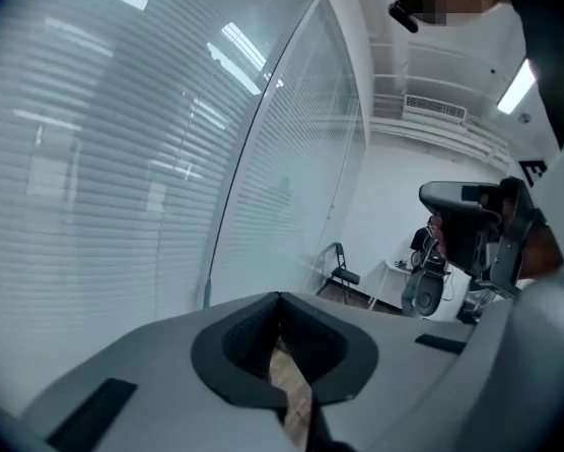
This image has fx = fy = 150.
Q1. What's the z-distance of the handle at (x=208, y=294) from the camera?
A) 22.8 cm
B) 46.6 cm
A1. B) 46.6 cm

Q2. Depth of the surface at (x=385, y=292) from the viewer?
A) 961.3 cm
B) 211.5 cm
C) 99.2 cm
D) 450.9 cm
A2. B) 211.5 cm

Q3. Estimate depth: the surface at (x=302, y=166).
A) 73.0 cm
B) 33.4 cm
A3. A) 73.0 cm

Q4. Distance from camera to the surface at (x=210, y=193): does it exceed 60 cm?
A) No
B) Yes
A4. A) No

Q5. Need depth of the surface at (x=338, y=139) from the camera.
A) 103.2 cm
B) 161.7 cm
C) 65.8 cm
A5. A) 103.2 cm

